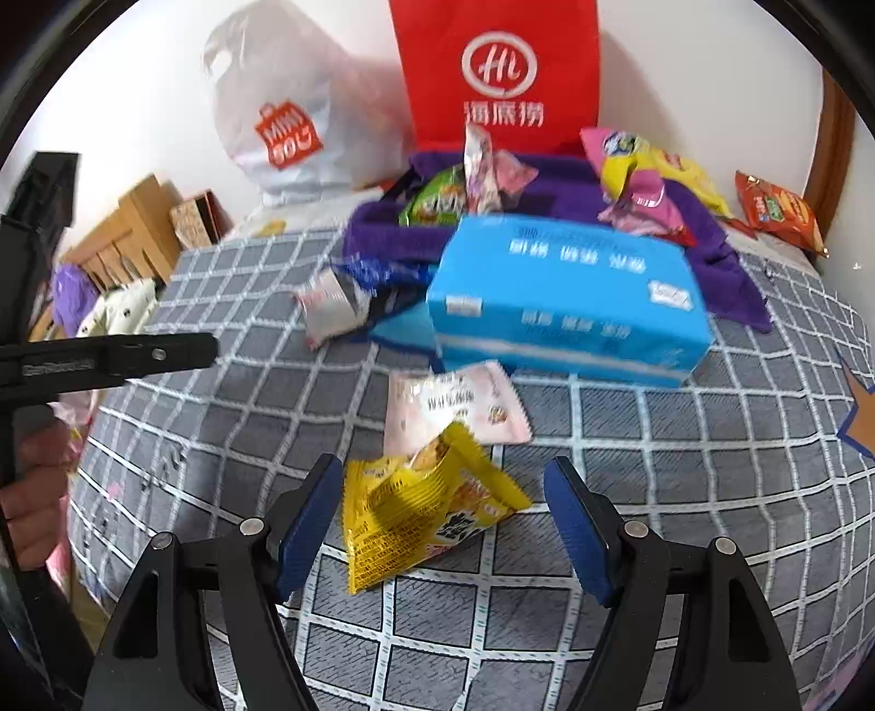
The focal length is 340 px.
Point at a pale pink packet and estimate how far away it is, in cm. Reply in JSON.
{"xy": [453, 404], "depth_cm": 17.2}
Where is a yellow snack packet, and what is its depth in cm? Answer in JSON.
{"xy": [421, 514], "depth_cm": 11.4}
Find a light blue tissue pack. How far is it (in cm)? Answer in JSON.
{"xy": [563, 296], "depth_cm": 15.5}
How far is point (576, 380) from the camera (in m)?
0.190
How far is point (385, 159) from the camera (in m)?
0.378
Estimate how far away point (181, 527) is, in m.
0.156
